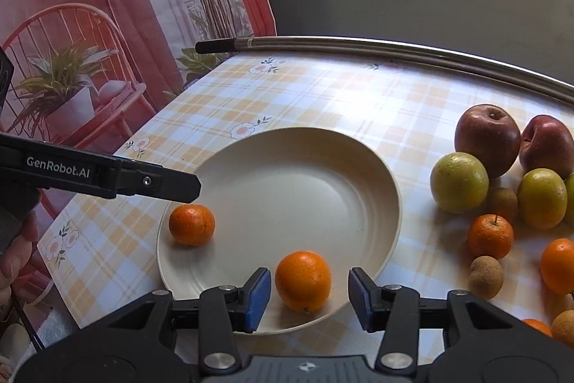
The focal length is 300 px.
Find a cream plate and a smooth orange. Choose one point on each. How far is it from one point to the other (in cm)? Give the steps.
Cream plate: pixel (341, 160), depth ≈ 26.4 cm
Smooth orange: pixel (303, 281), depth ≈ 17.4 cm
Difference across the image ≈ 8.9 cm
Depth difference = 26.4 - 17.4 = 9.0 cm
Total distance = √(difference across the image² + depth difference²) = √(8.9² + 9.0²) = 12.7 cm
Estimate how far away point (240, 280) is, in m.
0.218
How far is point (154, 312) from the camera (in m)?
0.073
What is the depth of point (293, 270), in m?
0.177
